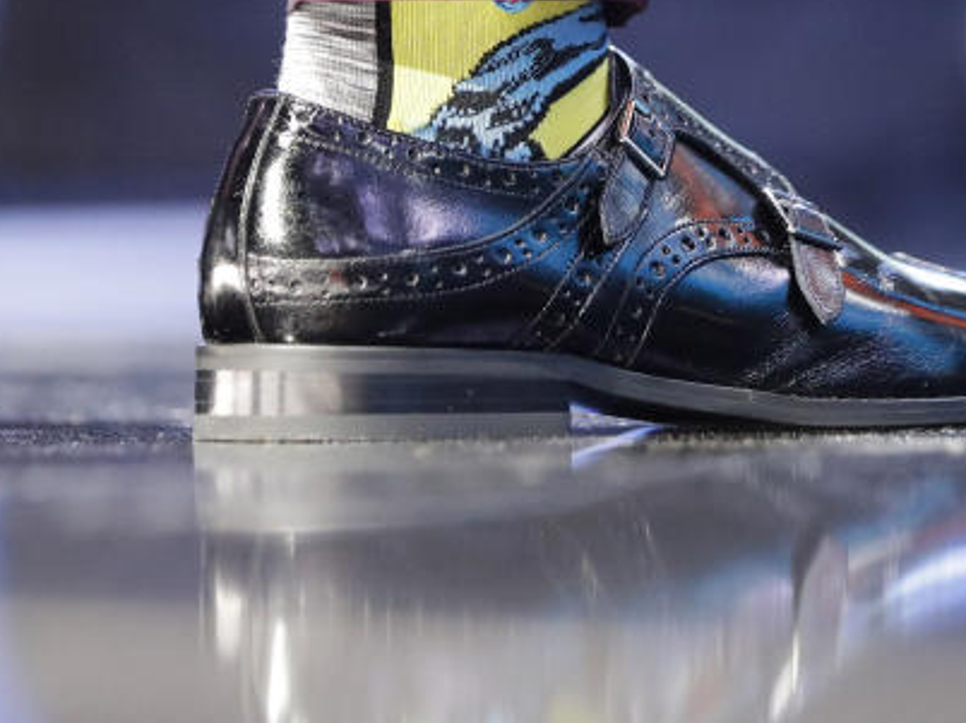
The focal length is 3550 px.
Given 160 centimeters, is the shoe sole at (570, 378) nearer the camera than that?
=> yes
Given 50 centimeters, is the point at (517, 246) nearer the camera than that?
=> no
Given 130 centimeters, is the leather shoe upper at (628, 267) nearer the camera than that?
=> yes
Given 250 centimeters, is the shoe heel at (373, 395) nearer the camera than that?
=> yes
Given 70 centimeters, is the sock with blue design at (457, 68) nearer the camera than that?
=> no
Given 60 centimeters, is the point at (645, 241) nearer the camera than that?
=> no
